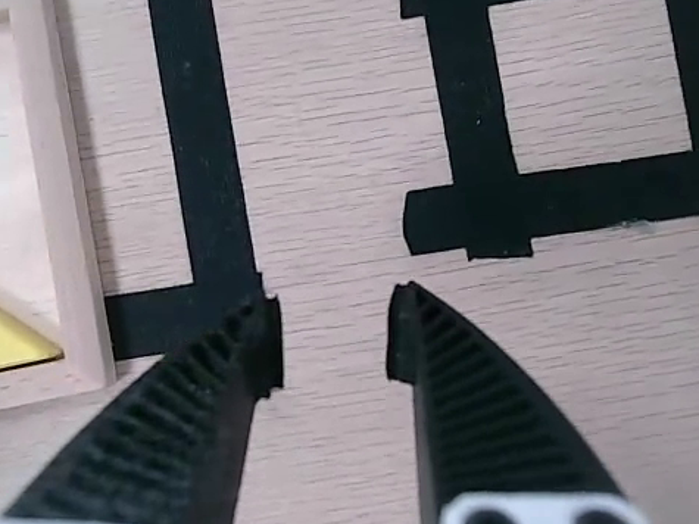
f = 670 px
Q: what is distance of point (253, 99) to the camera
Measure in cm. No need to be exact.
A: ~19 cm
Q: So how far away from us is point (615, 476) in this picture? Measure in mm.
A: ~192 mm
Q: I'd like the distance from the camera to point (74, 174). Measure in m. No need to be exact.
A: ~0.19 m
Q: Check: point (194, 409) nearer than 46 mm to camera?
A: nope
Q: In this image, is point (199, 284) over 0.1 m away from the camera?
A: yep
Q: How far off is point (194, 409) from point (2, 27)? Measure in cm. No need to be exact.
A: ~15 cm
